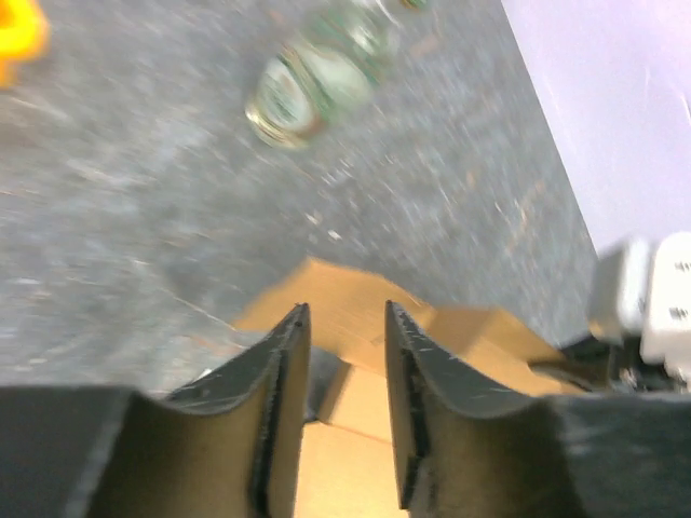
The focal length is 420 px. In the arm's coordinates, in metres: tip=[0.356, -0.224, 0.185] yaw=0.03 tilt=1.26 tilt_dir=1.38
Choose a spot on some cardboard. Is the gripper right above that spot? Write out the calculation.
Cardboard: at (347, 479)
Going straight down, the gripper lands at: (201, 357)
Gap right in the picture ≈ 0.121 m
Gap up in the picture ≈ -0.086 m
Picture right, in the arm's axes = (cos(yaw), sin(yaw)) = (cos(0.03), sin(0.03)) = (1.000, 0.030)
Picture up, in the arm's axes = (-sin(yaw), cos(yaw)) = (-0.030, 1.000)
Move = gap right · picture right + gap up · picture up = 0.121 · (1.000, 0.030) + (-0.086) · (-0.030, 1.000) = (0.124, -0.082) m
New position = tip + move = (0.356, -0.224) + (0.124, -0.082) = (0.480, -0.306) m
Length of the move = √(0.124² + (-0.082)²) = 0.149 m
Lined up (within 0.02 m)? 0.149 ≥ 0.02, so no
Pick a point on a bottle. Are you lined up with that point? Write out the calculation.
Bottle: at (329, 67)
Going straight down, the gripper lands at: (201, 357)
Gap right in the picture ≈ 0.030 m
Gap up in the picture ≈ 0.173 m
Picture right, in the arm's axes = (cos(yaw), sin(yaw)) = (cos(0.03), sin(0.03)) = (1.000, 0.030)
Picture up, in the arm's axes = (-sin(yaw), cos(yaw)) = (-0.030, 1.000)
Move = gap right · picture right + gap up · picture up = 0.030 · (1.000, 0.030) + 0.173 · (-0.030, 1.000) = (0.025, 0.174) m
New position = tip + move = (0.356, -0.224) + (0.025, 0.174) = (0.381, -0.050) m
Length of the move = √(0.025² + 0.174²) = 0.176 m
Lined up (within 0.02 m)? 0.176 ≥ 0.02, so no
